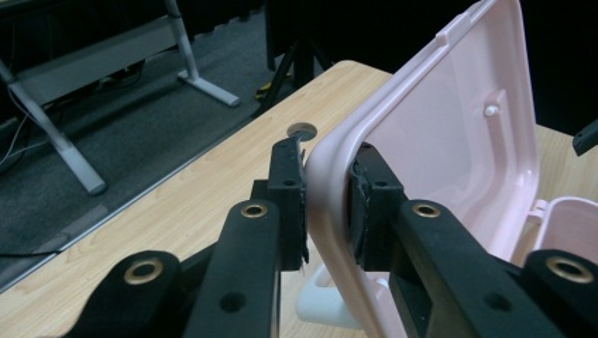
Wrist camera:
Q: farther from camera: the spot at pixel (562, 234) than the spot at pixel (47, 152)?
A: no
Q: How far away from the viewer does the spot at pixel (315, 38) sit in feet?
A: 4.5
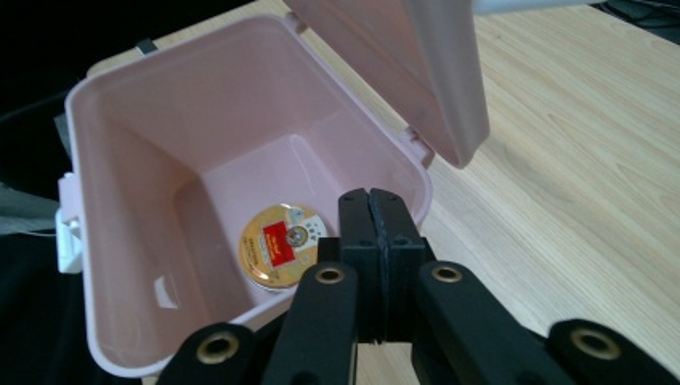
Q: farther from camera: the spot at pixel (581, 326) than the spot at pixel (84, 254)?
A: no
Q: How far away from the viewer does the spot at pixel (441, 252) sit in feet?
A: 0.9
